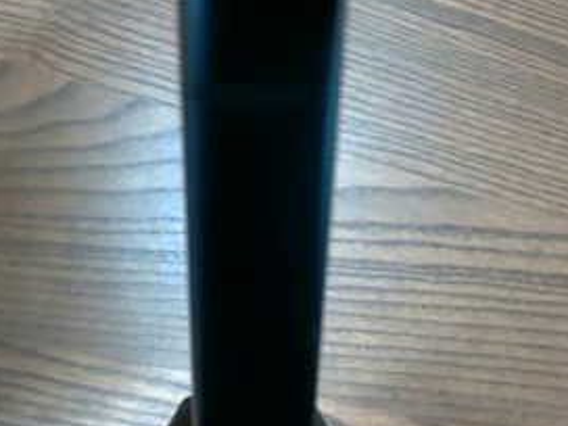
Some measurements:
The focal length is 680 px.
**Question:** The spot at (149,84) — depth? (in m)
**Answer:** 0.311 m

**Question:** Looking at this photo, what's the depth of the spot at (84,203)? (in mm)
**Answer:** 304 mm

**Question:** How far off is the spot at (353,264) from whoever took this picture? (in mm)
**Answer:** 342 mm

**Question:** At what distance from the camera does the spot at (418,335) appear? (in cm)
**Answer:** 35.4 cm

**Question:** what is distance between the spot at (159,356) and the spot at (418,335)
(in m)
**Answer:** 0.132 m

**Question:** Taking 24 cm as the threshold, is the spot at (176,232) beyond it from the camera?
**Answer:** yes

